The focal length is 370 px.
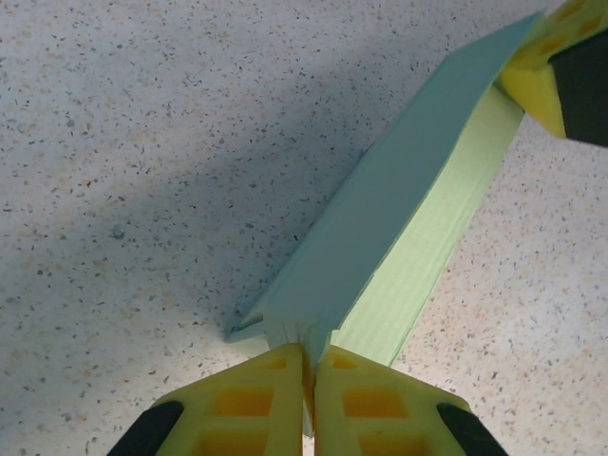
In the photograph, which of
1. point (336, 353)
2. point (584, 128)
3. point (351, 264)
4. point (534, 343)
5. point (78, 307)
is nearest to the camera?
point (336, 353)

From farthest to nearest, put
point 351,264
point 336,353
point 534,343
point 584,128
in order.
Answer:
point 534,343 > point 584,128 > point 351,264 > point 336,353

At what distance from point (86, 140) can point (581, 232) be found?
0.368 meters

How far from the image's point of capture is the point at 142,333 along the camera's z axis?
189 millimetres

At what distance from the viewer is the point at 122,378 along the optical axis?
0.592ft

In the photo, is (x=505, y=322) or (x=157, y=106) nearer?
(x=157, y=106)

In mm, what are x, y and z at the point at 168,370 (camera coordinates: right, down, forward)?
(-69, 73, 188)

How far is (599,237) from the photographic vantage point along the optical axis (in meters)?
0.304

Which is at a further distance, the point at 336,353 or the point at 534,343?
the point at 534,343

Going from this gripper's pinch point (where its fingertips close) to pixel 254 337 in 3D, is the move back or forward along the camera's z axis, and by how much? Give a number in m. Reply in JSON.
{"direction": "forward", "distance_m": 0.089}

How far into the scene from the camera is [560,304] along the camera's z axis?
27.0cm

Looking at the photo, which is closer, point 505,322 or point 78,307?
point 78,307

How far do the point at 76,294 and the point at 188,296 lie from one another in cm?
5.5

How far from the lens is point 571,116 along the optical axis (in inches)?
5.41

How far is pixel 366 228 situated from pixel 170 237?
134 millimetres

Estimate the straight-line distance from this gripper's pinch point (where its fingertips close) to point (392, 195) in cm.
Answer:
5.8

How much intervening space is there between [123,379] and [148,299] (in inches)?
1.57

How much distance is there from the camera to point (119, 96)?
22.5 cm

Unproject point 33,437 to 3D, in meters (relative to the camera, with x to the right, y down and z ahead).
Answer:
(-0.121, 0.094, 0.164)

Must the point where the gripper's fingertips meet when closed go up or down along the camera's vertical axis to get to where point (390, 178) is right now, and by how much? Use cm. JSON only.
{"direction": "up", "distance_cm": 5.1}

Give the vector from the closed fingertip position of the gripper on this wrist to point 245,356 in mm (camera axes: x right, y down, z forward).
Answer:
(-33, 36, 107)

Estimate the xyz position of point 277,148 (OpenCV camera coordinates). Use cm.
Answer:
(-1.7, -5.2, 24.5)

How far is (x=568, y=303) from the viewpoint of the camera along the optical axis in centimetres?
27.2

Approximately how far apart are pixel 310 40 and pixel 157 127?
0.137 m

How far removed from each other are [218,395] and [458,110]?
11.8cm

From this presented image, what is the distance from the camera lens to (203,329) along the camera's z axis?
0.198 metres

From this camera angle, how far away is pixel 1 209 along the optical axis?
0.618 ft
